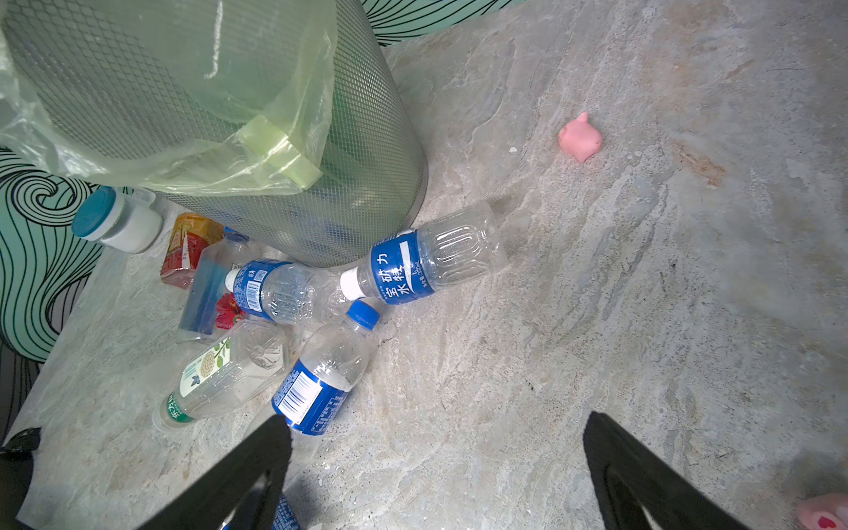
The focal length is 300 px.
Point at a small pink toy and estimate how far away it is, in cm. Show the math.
Pixel: (581, 138)
Edge pixels: (568, 122), (591, 155)
Apparent size = √((591 - 568)² + (155 - 122)²) = 40 px
Real size ≈ 3.9 cm
Distance from the camera = focal length · real size / apparent size = 300 · 3.9 / 40 = 29.2 cm
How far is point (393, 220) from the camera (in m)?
0.328
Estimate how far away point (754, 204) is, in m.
0.242
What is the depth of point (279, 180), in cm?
19.9
